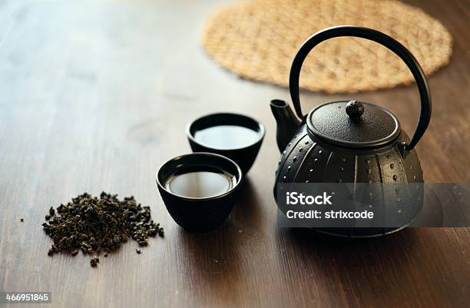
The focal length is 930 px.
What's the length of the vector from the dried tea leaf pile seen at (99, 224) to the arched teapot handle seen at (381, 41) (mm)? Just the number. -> 316
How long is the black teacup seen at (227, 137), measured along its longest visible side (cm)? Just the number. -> 8.1
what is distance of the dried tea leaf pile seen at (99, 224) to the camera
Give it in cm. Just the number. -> 89.1
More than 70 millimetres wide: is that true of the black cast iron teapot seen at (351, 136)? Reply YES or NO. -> YES
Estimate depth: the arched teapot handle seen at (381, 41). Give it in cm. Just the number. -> 81.6
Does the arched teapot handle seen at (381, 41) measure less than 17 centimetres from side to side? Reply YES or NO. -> YES
